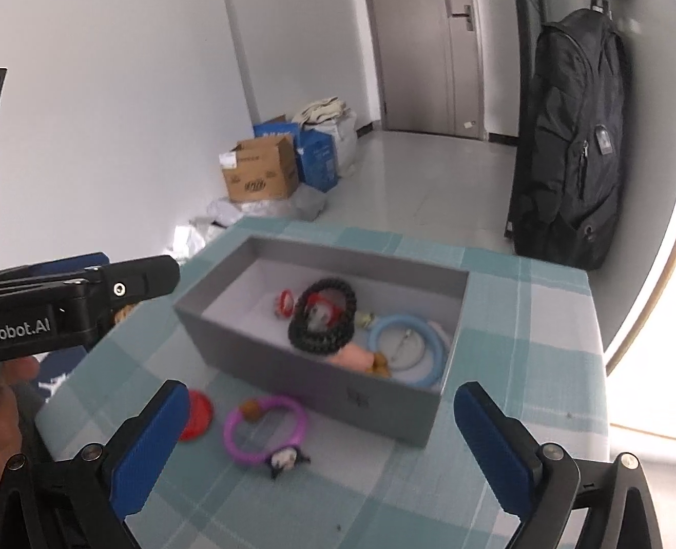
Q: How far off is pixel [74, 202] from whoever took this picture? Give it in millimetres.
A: 711
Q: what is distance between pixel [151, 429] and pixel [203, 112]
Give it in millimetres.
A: 1297
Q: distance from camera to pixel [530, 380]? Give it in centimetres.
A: 18.3
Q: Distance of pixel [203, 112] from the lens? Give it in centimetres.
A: 105.4
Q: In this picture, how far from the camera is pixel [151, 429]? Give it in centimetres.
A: 6.6
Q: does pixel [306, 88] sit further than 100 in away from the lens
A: no
